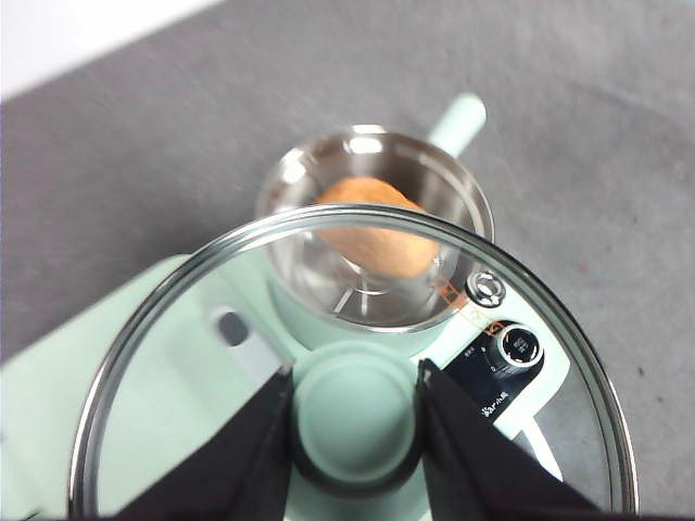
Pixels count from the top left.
less depth (the steamer at (x=325, y=316) vs the spot at (x=210, y=468)): the spot at (x=210, y=468)
less depth (the spot at (x=654, y=504) vs the spot at (x=430, y=471)): the spot at (x=430, y=471)
less depth (the spot at (x=425, y=414) vs the spot at (x=518, y=98)): the spot at (x=425, y=414)
less depth (the spot at (x=450, y=147) vs the spot at (x=74, y=490)): the spot at (x=74, y=490)
3D distance between the steamer at (x=325, y=316) and the spot at (x=450, y=147): 7.1 inches
direct distance the spot at (x=430, y=471)–the spot at (x=210, y=468): 1.9 inches
range the spot at (x=518, y=98) to the spot at (x=425, y=414): 21.9 inches
